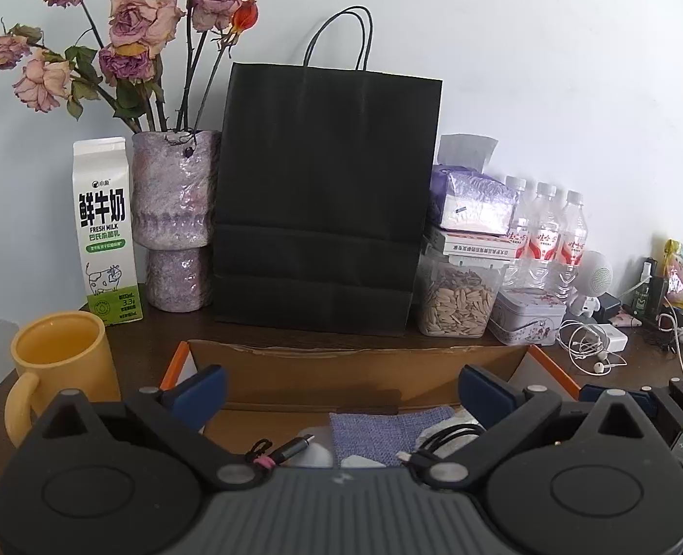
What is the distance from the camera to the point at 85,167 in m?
0.328

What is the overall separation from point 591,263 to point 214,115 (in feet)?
2.131

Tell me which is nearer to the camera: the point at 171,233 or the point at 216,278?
the point at 171,233

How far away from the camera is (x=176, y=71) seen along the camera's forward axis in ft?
1.402

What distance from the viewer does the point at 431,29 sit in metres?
0.436

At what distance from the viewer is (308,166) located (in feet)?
1.342

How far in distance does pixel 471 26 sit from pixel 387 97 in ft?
0.770

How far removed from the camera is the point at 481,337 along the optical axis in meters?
0.485

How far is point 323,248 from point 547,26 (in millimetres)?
530

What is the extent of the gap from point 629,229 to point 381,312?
553 millimetres

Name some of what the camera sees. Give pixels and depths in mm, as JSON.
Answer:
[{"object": "milk carton", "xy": [104, 231], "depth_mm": 362}, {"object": "yellow mug", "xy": [61, 367], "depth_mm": 207}, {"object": "tin", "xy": [526, 316], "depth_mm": 453}, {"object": "open cardboard box", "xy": [356, 367], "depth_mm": 303}, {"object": "short black adapter", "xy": [292, 447], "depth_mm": 204}, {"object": "black paper bag", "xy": [325, 196], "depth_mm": 420}]

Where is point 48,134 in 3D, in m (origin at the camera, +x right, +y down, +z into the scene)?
(-0.524, -0.257, 0.454)

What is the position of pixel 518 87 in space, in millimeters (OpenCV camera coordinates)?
(278, -300, 467)

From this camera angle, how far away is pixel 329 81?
382 mm

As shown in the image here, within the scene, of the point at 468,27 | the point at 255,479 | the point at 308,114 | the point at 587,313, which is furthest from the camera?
the point at 587,313

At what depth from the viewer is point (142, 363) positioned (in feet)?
1.136

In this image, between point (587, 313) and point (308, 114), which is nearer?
point (308, 114)

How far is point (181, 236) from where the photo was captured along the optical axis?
1.363 feet
